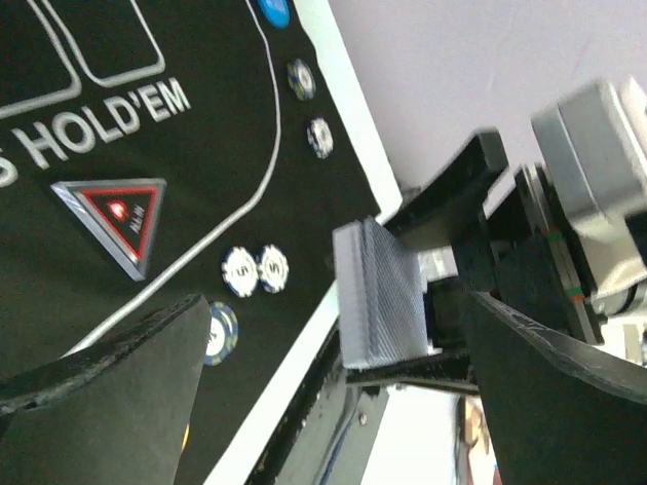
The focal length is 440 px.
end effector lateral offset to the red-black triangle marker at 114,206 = 13.5 centimeters to the left
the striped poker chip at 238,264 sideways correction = 8.0 centimeters to the left
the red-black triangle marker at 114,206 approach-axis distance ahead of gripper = 11.0 centimeters
